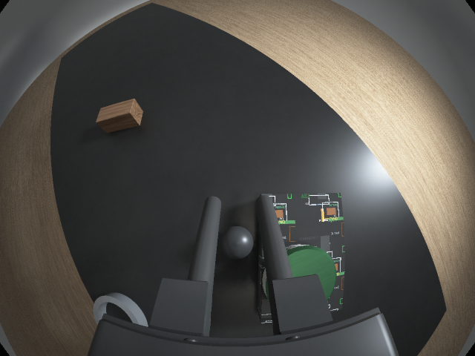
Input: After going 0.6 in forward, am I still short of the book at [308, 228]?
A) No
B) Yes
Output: B)
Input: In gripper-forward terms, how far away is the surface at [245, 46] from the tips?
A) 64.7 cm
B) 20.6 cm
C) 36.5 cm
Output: C)
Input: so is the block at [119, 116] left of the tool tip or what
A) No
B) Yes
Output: B)
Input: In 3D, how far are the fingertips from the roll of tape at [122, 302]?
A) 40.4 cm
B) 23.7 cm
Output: B)
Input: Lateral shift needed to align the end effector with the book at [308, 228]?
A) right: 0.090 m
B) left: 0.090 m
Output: A)
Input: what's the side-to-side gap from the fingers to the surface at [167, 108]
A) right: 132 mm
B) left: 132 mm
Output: B)
